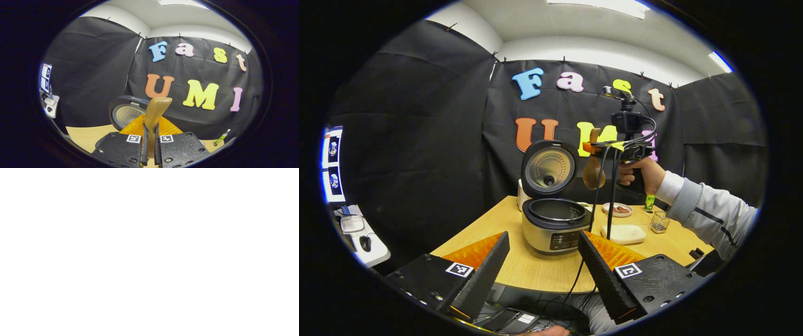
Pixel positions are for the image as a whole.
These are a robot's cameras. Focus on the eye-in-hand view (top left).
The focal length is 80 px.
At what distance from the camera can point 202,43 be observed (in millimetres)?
685

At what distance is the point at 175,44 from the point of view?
2.808 feet

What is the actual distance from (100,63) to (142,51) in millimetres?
653

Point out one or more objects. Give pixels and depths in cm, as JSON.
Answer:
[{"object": "wooden spoon", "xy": [155, 111], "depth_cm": 9.8}]

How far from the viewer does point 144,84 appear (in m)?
0.909

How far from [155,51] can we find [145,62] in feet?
0.744

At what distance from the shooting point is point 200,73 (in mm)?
666

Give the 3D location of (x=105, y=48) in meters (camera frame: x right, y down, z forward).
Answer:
(-0.579, -0.549, 0.729)

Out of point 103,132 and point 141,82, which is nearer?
point 103,132

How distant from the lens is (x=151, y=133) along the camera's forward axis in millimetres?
94

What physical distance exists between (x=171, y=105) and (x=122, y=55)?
0.922 meters

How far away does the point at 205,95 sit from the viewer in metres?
0.607

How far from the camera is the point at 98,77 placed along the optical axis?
74.9 centimetres

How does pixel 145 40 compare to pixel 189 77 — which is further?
pixel 145 40

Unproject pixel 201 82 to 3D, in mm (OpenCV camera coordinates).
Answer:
(539, -31, 653)

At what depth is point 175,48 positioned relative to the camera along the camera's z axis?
2.784 ft

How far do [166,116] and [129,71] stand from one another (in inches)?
32.29

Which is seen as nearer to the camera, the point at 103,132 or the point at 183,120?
the point at 103,132
